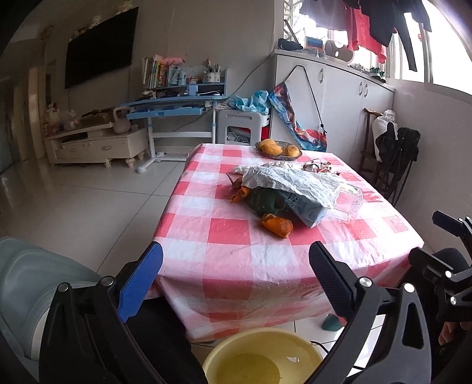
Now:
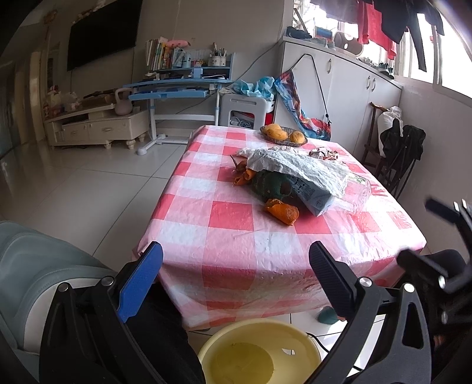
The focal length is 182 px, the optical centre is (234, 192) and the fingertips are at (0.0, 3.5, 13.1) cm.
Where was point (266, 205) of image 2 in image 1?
[261, 219]
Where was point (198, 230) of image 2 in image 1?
[197, 246]
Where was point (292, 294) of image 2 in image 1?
[290, 302]
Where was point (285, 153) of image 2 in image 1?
[278, 169]
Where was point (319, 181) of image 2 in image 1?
[311, 194]
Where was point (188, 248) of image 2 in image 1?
[188, 263]
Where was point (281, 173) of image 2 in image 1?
[274, 189]
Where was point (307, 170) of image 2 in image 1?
[299, 184]
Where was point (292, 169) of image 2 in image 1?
[284, 185]
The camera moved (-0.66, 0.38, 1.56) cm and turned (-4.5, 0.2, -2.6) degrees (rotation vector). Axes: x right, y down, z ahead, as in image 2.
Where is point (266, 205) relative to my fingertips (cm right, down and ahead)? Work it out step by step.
Match in image 1: (261, 219)
Lens distortion: small
Corrected for the turn = (261, 219) rotated by (4.5, -0.2, 2.6) degrees = (259, 206)
Parallax in x = 259 - 266 = -7 px, too small to triangulate
Depth by eye ≈ 24.8 cm
Right of the camera = (x - centre x) * depth / focal length = (266 - 234) * 24.8 / 182 = 4.4 cm
Down from the camera = (y - centre y) * depth / focal length = (205 - 192) * 24.8 / 182 = 1.8 cm
From the fingertips = (right, down, depth) - fingertips = (4.4, 1.8, 24.8) - (0.0, 3.5, 13.1) = (4.4, -1.7, 11.7) cm
Would the fingertips close on that exact spot? no
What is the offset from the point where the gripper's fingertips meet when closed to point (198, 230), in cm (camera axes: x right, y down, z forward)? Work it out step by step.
Match in image 1: (197, 246)
Lens distortion: small
Corrected for the turn = (197, 246) rotated by (4.5, -0.2, 2.6) degrees = (195, 229)
Parallax in x = 195 - 198 = -3 px, too small to triangulate
Depth by eye ≈ 20.8 cm
Right of the camera ≈ -4.3 cm
Down from the camera ≈ 4.5 cm
From the fingertips = (right, down, depth) - fingertips = (-4.3, 4.5, 20.8) - (0.0, 3.5, 13.1) = (-4.3, 1.0, 7.7) cm
Would the fingertips close on that exact spot? no
